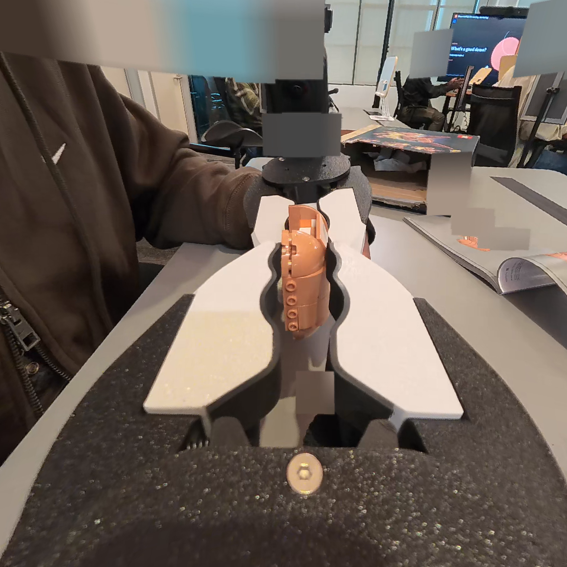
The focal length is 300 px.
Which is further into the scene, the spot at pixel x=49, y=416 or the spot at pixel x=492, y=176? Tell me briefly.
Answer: The spot at pixel x=492, y=176 is more distant.
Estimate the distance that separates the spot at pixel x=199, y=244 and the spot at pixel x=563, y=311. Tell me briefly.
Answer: Around 41.0 centimetres, point to point.
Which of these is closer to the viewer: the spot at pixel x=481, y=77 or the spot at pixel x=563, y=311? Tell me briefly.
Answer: The spot at pixel x=563, y=311 is closest.
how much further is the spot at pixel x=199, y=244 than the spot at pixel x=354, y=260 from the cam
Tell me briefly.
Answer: 28.5 centimetres farther.
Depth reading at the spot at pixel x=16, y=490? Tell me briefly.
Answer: Around 18.1 centimetres.
